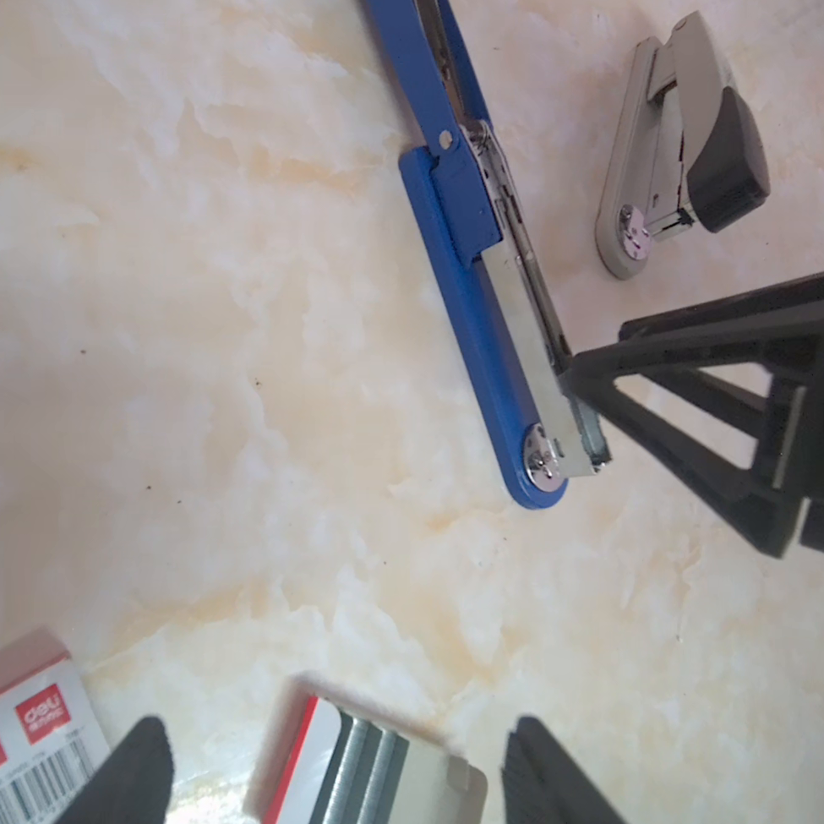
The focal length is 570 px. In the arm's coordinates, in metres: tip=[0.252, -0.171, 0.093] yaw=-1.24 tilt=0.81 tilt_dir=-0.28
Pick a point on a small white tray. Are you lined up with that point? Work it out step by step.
Small white tray: pixel (365, 788)
Spot straight below the gripper: (174, 654)
Offset right in the image ≈ 0.064 m
Offset up in the image ≈ -0.045 m
Image right, in the arm's axes = (cos(yaw), sin(yaw)) = (cos(-1.24), sin(-1.24)) = (0.325, -0.946)
Image up, in the arm's axes = (-sin(yaw), cos(yaw)) = (0.946, 0.325)
Move = offset right * image right + offset up * image up = 0.064 * (0.325, -0.946) + (-0.045) * (0.946, 0.325) = (-0.022, -0.075) m
Target = tip + move = (0.252, -0.171) + (-0.022, -0.075) = (0.230, -0.246) m
Distance to move = sqrt((-0.022)^2 + (-0.075)^2) = 0.078 m
Lined up (within 0.02 m)? 0.078 >= 0.02, so no
